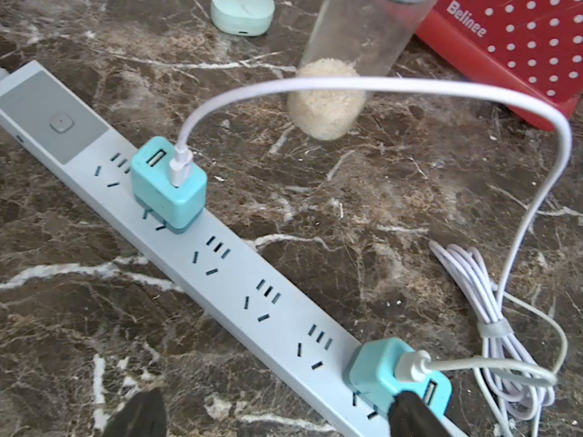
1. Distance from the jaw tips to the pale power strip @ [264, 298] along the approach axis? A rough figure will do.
13 cm.
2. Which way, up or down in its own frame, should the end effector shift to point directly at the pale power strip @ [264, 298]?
Down.
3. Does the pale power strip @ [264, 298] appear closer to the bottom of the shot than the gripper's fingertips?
No.
